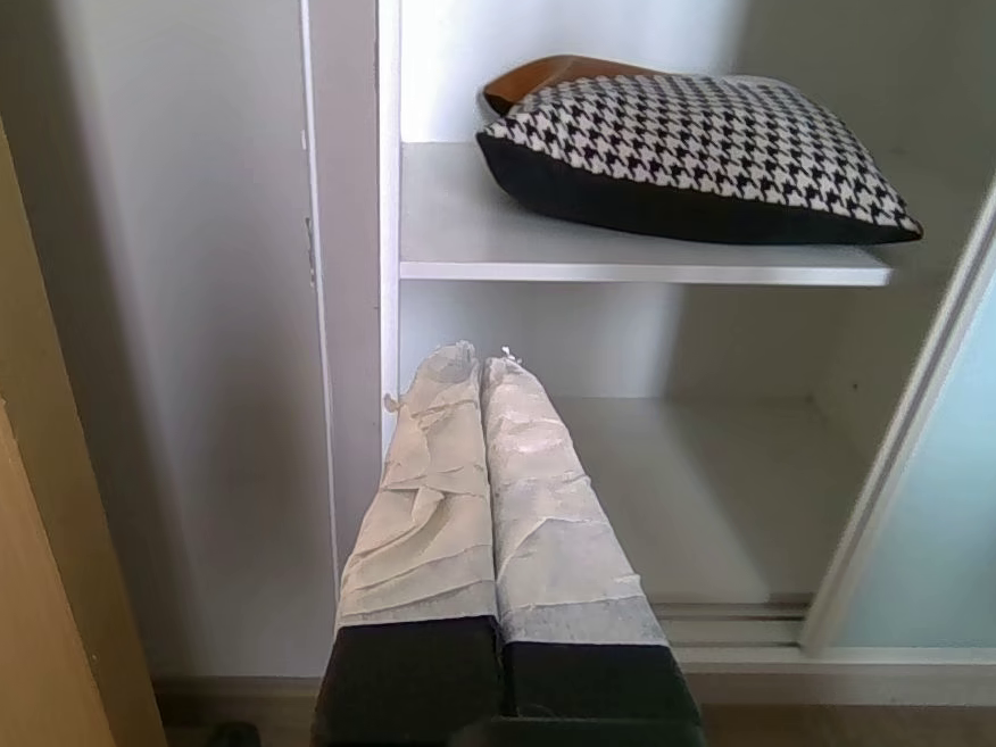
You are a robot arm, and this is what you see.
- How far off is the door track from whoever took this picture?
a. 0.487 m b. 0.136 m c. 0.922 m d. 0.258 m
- c
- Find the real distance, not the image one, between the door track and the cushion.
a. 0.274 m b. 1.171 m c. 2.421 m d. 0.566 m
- d
